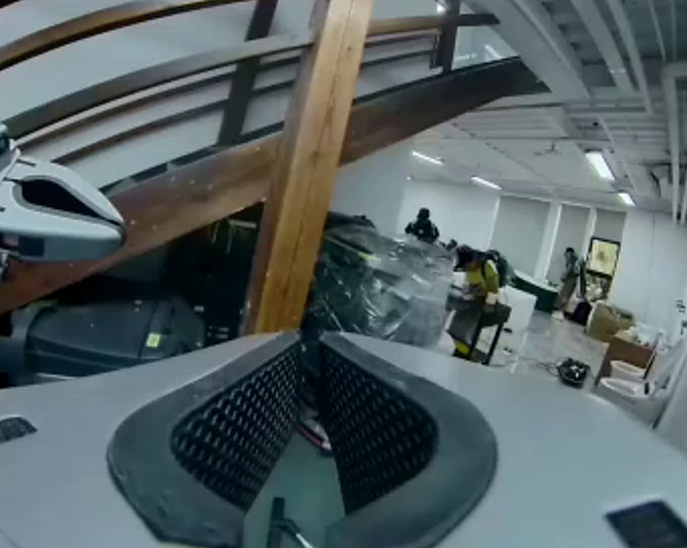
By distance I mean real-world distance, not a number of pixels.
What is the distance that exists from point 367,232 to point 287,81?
1524 millimetres

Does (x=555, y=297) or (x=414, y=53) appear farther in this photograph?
(x=555, y=297)

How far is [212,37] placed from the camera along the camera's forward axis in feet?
5.15

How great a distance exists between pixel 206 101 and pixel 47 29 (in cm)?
157.6

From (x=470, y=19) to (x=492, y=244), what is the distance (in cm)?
501.4

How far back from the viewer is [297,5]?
1767 mm

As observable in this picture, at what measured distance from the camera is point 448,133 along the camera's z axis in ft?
13.54

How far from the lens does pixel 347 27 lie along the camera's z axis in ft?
2.39

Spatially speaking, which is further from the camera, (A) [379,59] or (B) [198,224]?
(A) [379,59]

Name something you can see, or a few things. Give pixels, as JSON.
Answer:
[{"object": "nozzle", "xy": [275, 528]}]

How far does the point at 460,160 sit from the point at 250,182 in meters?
4.54

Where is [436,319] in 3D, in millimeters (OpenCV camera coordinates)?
(492, 252, 1667)

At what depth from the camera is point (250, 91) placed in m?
1.94

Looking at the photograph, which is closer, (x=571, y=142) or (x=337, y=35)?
(x=337, y=35)

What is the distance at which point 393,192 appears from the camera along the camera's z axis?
2.98m

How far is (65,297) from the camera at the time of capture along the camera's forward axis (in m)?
0.81

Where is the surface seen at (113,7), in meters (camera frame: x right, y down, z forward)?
(-0.578, -0.624, 0.434)

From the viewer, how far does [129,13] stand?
460mm
